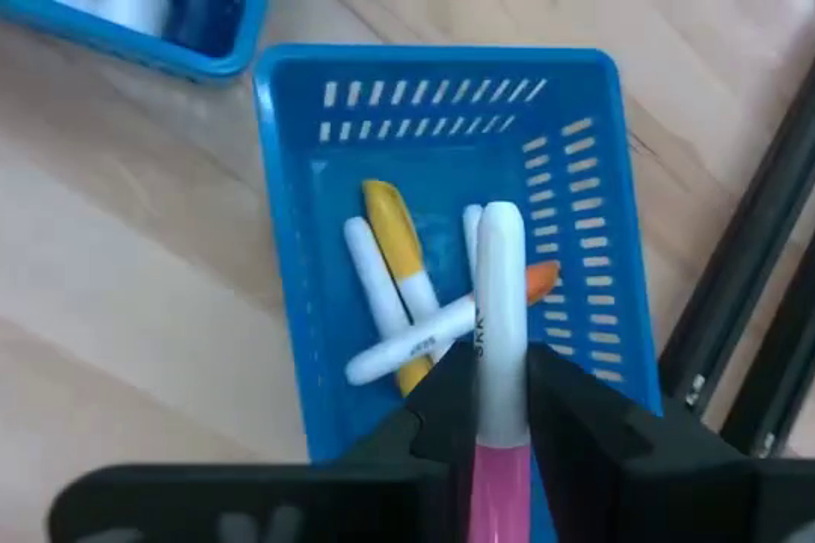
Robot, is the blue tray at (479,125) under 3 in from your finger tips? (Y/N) N
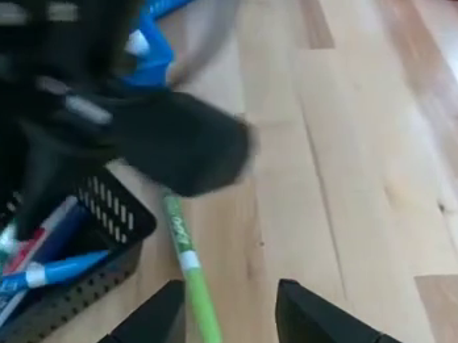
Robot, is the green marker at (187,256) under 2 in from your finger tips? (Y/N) N
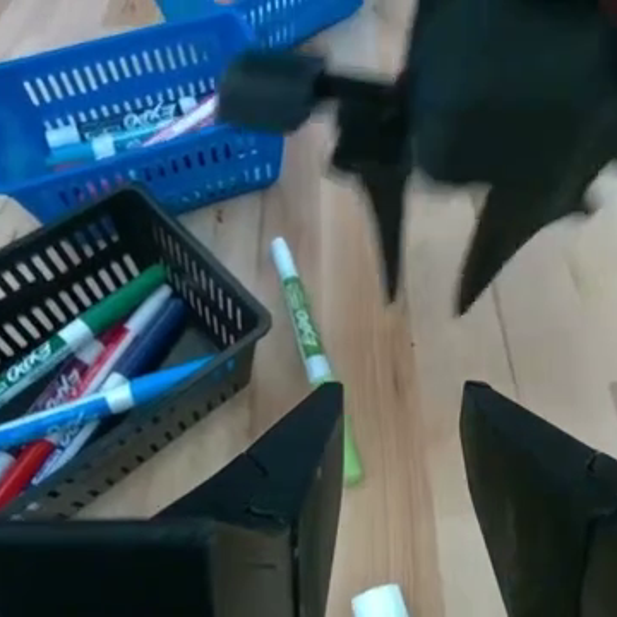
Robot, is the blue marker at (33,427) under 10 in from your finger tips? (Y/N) Y
